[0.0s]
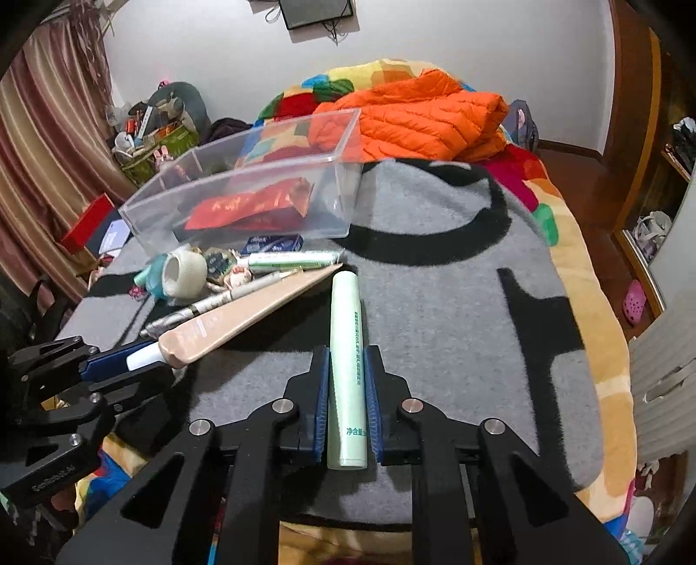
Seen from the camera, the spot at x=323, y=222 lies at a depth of 21 centimetres.
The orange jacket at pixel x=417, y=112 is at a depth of 45 centimetres.
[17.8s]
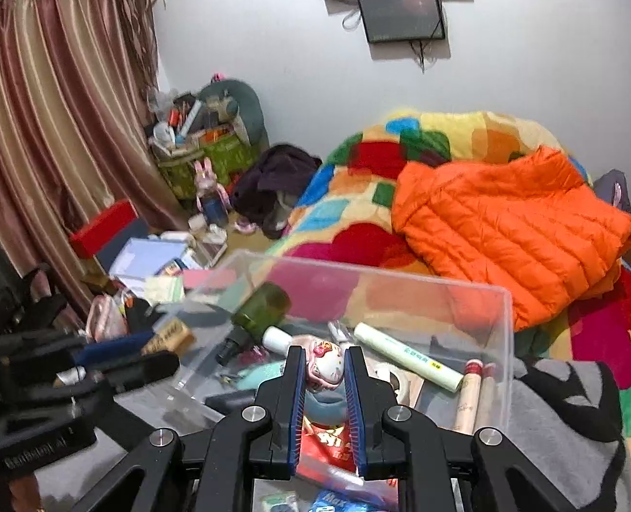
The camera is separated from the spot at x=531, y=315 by 32 centimetres.
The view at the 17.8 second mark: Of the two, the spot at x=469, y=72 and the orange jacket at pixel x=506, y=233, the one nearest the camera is the orange jacket at pixel x=506, y=233.
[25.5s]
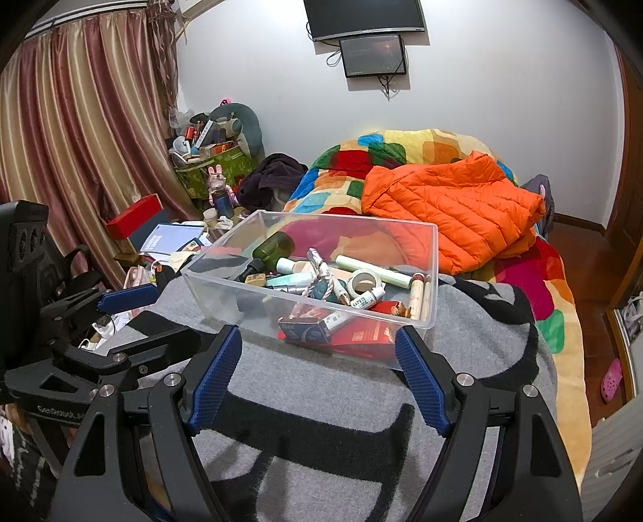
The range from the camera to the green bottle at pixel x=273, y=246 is 34 centimetres.
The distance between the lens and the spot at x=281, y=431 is 17 centimetres.
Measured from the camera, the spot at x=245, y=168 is 179 centimetres away.
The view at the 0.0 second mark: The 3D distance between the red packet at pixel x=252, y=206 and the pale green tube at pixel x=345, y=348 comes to 15 centimetres.
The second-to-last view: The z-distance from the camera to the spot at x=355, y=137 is 83 centimetres.
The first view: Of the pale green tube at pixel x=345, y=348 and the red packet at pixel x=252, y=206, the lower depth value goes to the pale green tube.
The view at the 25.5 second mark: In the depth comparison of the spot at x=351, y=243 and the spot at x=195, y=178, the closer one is the spot at x=351, y=243.
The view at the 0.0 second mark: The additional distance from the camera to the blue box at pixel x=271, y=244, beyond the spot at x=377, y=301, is 5 centimetres.
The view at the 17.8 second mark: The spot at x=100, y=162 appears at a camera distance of 140 centimetres.
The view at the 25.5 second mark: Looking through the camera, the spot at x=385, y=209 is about 58 centimetres away.
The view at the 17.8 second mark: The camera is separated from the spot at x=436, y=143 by 73 centimetres.
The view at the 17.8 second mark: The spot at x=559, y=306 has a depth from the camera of 31 centimetres.
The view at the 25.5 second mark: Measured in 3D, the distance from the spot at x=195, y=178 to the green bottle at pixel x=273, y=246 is 178 centimetres.
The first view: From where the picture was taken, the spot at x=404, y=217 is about 23 centimetres away.
